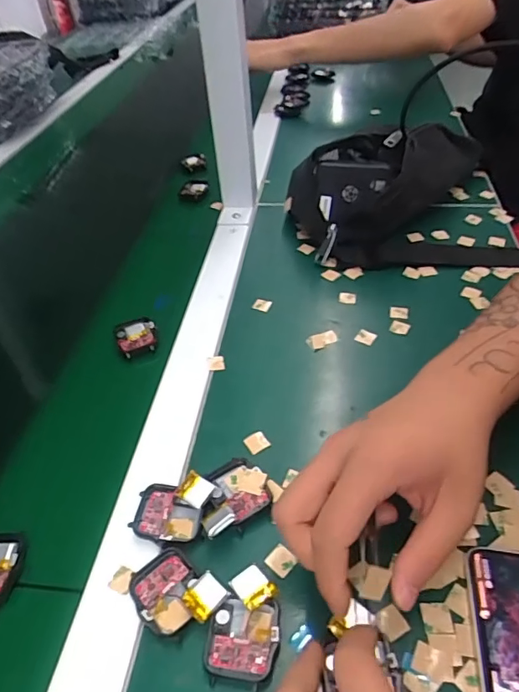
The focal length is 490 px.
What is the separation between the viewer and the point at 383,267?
0.52m

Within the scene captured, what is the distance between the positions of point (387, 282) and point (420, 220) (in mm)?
119

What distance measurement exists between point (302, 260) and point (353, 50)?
591 mm

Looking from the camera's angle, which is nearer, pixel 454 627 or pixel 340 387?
pixel 454 627

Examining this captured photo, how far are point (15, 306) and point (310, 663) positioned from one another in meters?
0.83

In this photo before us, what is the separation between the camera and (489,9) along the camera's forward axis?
856 millimetres

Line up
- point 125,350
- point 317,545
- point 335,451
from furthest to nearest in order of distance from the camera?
1. point 125,350
2. point 335,451
3. point 317,545

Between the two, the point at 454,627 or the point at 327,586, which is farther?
the point at 454,627

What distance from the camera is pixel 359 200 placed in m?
0.52

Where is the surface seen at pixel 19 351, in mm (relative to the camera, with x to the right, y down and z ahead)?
(-450, 10, 915)

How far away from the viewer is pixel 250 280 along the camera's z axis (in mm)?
512

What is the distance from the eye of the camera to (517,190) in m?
1.14

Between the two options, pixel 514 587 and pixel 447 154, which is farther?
pixel 447 154

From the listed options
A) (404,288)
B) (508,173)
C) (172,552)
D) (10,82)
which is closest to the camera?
(172,552)

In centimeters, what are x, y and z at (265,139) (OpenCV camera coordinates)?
(1.2, -38.1, 90.1)

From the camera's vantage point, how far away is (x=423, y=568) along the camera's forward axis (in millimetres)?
247

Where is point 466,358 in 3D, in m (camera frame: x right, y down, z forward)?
(0.130, 0.008, 0.307)

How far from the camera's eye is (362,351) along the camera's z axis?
1.421 feet

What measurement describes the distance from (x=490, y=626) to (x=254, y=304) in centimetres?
32.1

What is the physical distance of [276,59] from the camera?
901mm

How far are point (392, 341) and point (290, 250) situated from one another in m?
0.18

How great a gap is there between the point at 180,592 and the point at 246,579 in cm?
4.0

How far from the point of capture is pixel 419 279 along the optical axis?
50.5 cm
